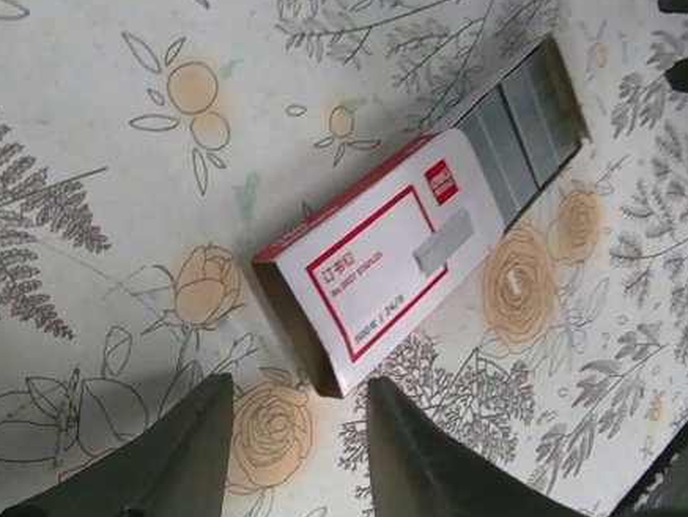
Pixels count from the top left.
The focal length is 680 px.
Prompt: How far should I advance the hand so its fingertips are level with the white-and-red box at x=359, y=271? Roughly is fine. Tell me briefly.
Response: 1 inch more.

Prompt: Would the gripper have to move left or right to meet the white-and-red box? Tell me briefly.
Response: Looks like right.

